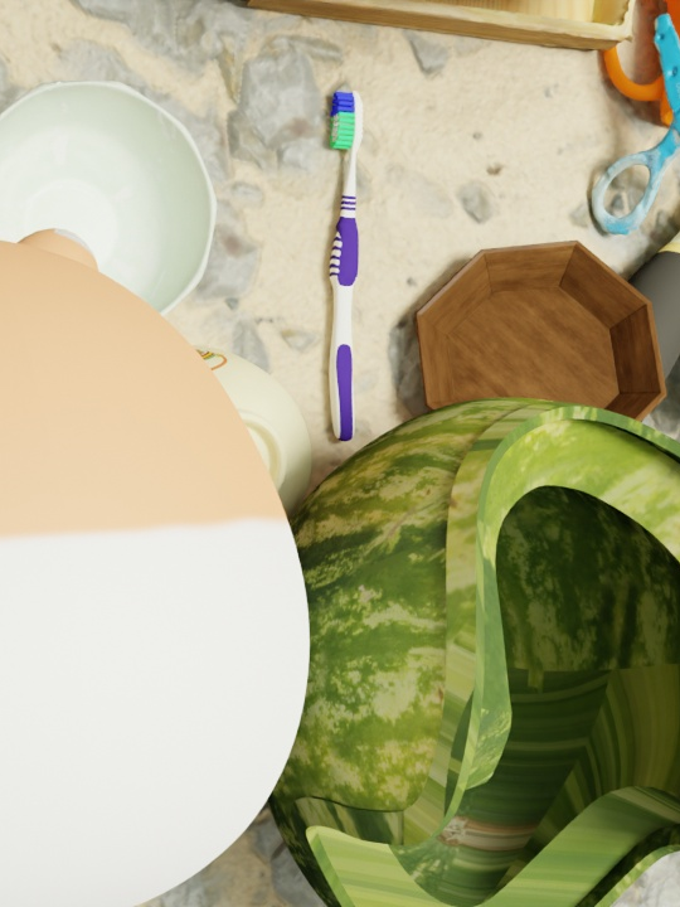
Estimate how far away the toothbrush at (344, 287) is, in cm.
61.6
